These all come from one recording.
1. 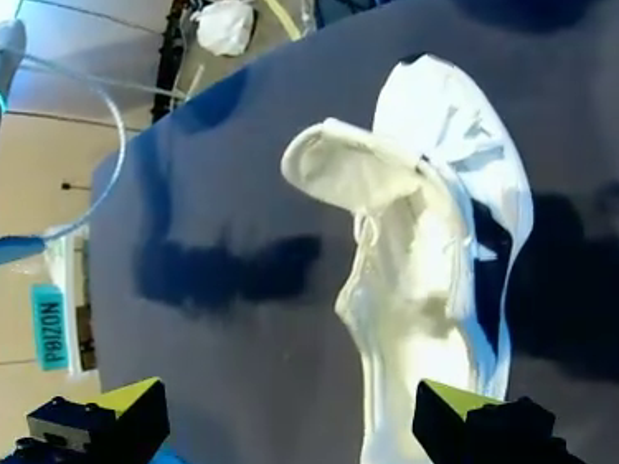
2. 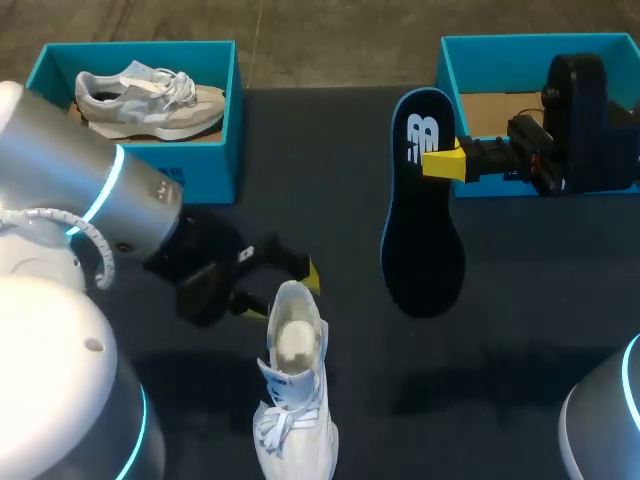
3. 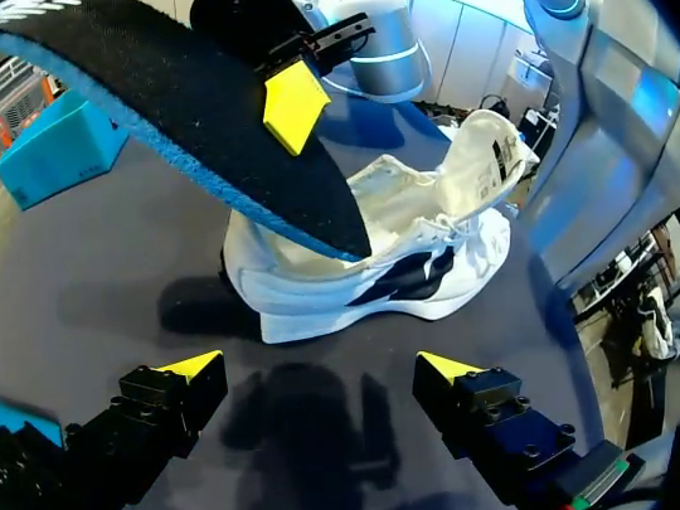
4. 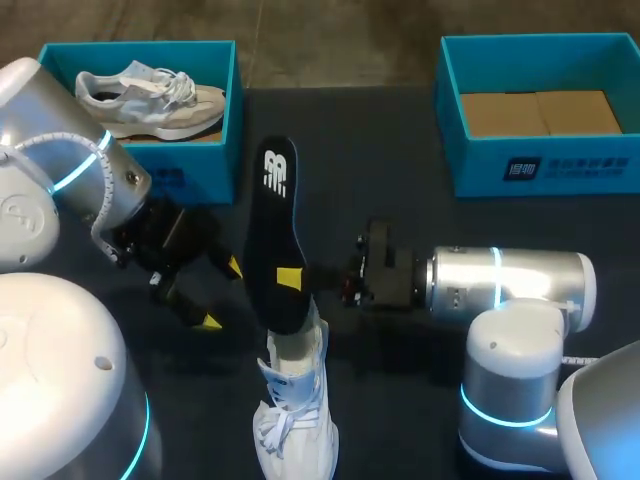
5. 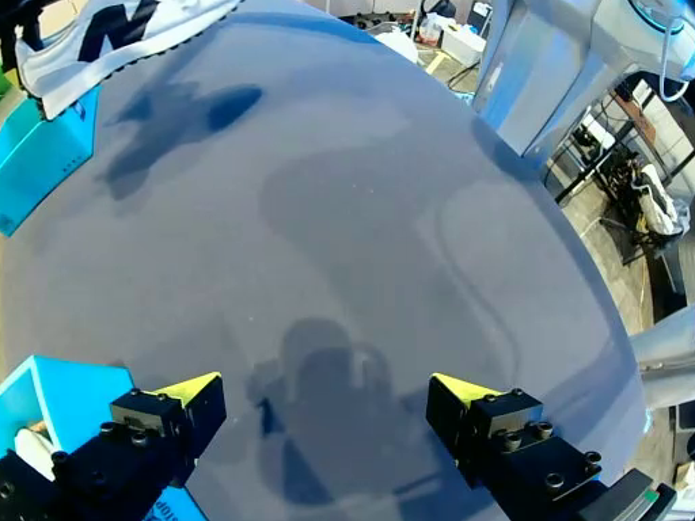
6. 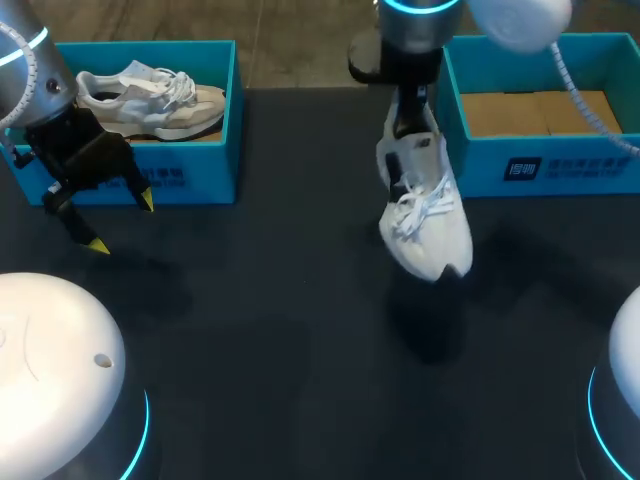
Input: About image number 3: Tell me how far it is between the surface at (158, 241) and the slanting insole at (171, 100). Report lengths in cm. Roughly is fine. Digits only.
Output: 28
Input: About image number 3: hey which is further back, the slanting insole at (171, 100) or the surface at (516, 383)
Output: surface at (516, 383)
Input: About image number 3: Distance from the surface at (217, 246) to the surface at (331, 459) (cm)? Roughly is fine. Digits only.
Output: 23
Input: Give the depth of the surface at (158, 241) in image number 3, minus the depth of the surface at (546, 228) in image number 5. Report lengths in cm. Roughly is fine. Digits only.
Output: -10
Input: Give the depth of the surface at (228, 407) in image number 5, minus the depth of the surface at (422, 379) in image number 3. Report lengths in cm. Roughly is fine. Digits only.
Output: 13
